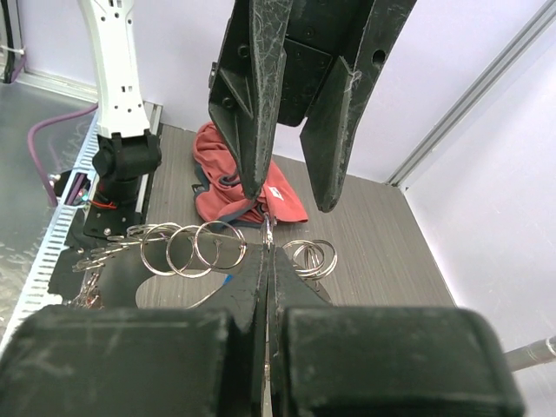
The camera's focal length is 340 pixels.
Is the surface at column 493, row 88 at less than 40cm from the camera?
Nope.
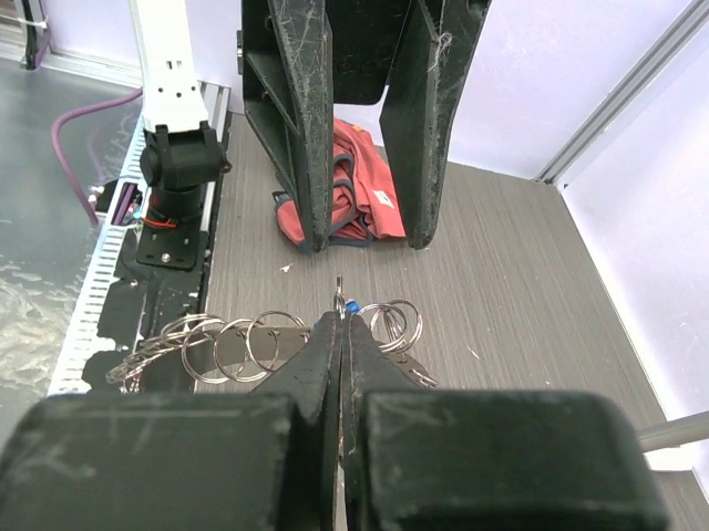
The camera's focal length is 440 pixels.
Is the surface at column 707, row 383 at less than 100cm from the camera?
Yep.
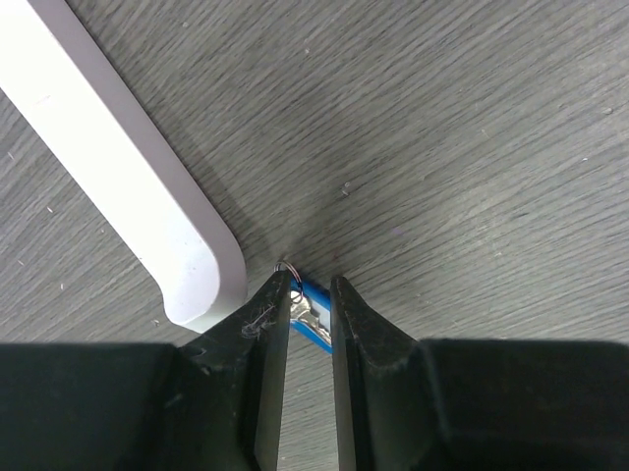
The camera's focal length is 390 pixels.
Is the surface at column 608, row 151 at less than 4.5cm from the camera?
Nope.
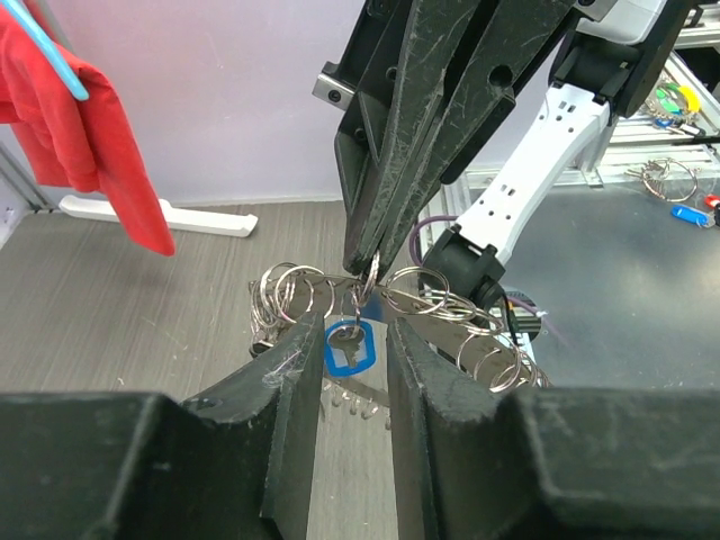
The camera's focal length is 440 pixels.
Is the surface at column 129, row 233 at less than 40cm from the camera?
Nope.
